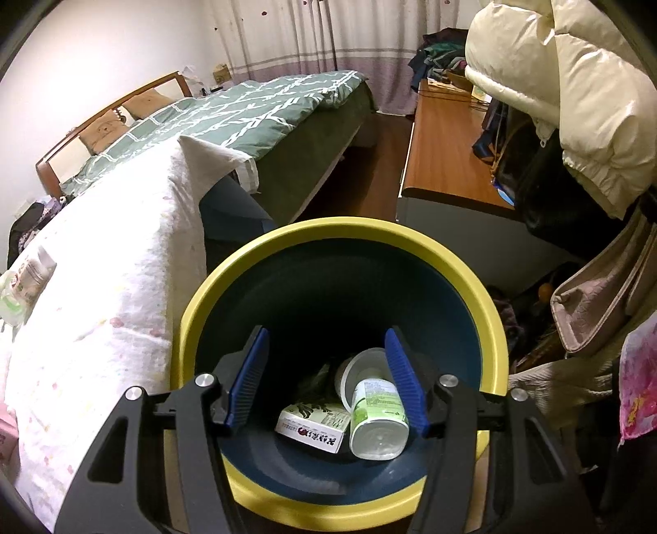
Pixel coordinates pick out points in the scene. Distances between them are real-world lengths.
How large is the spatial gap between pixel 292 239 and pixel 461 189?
1.308 ft

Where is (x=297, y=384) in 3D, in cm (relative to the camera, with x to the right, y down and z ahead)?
(-3.7, 14.8, 30.0)

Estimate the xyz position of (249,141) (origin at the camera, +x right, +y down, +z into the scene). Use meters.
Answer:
(-0.240, -0.402, 0.699)

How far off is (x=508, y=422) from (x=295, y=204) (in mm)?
995

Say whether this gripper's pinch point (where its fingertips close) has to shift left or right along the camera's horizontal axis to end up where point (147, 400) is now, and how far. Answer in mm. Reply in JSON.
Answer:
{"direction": "left", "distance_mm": 60}

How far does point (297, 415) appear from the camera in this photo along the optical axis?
0.792ft

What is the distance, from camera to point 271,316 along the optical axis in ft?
0.811

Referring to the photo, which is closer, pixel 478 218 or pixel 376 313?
pixel 376 313

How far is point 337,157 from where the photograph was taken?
1.284 m

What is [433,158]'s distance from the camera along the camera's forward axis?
21.01 inches

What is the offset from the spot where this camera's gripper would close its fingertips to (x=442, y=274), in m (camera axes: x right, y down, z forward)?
(0.092, -0.032, 0.058)

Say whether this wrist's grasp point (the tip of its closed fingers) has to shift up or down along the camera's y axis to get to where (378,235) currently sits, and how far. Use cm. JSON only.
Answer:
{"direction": "up", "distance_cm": 6.6}

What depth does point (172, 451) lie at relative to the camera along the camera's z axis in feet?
0.330

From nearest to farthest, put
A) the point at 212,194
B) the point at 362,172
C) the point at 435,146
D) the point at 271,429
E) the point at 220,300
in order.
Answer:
the point at 220,300
the point at 271,429
the point at 212,194
the point at 435,146
the point at 362,172

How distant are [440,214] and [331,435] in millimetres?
440

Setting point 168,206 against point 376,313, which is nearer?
point 168,206

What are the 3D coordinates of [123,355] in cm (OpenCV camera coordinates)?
(-12.2, 5.2, 10.9)

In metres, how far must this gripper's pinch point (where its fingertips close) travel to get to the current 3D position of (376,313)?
0.142

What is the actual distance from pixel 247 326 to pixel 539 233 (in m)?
0.375

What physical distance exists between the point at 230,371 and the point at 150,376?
0.085 meters

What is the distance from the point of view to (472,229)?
18.04 inches

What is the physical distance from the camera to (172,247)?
0.626ft

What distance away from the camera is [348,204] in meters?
1.447

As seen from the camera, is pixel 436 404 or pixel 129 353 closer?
pixel 436 404

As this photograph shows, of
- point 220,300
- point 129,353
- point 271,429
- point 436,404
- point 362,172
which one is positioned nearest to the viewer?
point 436,404

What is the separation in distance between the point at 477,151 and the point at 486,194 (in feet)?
0.641

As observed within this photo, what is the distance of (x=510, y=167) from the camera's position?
370 mm
